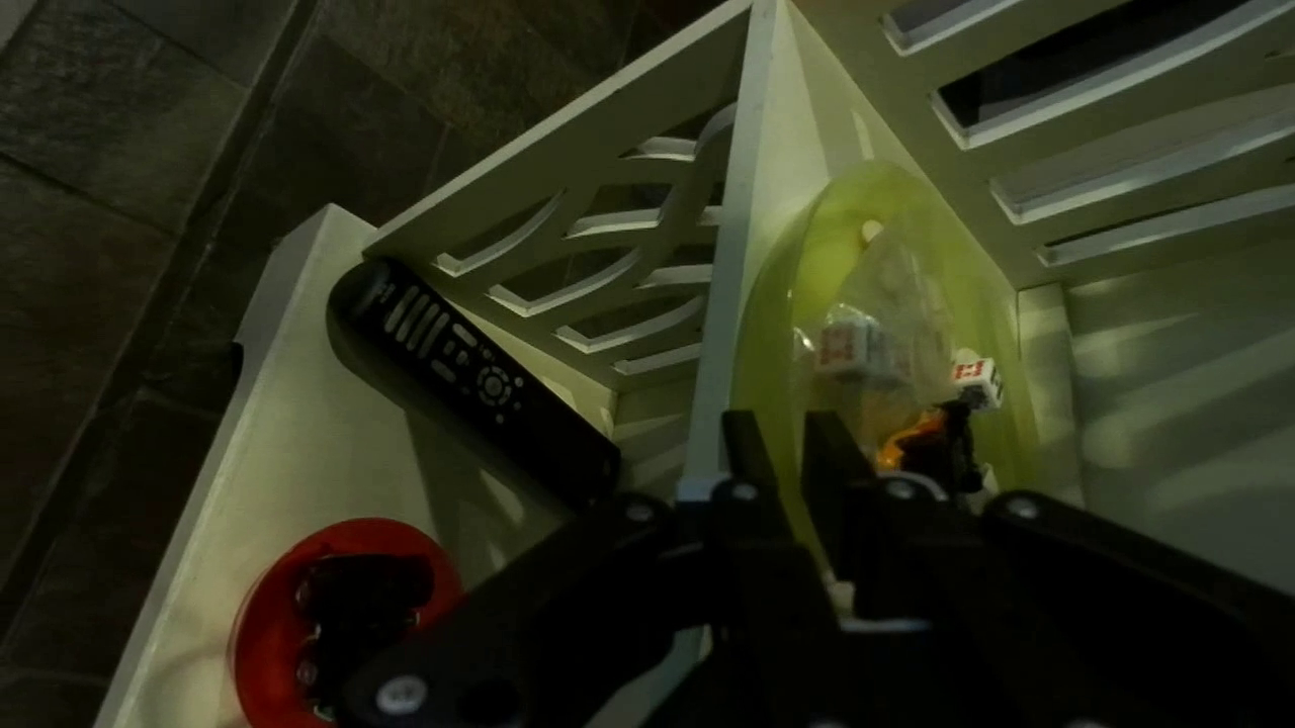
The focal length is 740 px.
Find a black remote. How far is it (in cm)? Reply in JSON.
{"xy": [384, 304], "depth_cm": 42.1}
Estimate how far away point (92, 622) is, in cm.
39.0
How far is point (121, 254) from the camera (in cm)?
53.3
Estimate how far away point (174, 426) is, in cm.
43.2
